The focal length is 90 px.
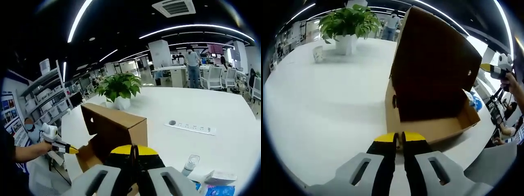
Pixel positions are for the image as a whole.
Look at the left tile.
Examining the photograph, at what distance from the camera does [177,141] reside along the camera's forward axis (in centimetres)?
32.1

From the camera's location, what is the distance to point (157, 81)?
12.801 feet

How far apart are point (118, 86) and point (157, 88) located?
560 mm

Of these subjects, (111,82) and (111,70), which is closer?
(111,82)

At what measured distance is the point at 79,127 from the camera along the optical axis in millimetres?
649

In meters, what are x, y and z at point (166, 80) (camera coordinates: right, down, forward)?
(1.575, -1.194, 3.868)

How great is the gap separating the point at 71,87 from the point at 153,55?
580.3 cm

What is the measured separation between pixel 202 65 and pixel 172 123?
326.5 cm

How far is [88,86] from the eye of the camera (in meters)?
5.13

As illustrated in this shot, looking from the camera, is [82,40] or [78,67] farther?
[78,67]

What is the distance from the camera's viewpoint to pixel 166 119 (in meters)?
0.48

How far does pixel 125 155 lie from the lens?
0.255ft

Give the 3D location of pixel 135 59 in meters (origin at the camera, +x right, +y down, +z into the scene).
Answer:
(0.064, -2.957, 5.179)

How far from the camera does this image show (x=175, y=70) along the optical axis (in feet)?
8.58

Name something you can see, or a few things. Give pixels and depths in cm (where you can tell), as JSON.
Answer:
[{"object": "clear plastic bottle", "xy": [190, 164]}, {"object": "white power strip", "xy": [192, 127], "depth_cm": 35.3}, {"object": "box", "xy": [122, 130]}, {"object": "person standing", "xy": [192, 65], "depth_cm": 193.9}]

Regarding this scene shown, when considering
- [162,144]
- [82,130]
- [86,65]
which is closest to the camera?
[162,144]

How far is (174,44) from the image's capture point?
4327mm

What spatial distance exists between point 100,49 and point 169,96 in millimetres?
4507
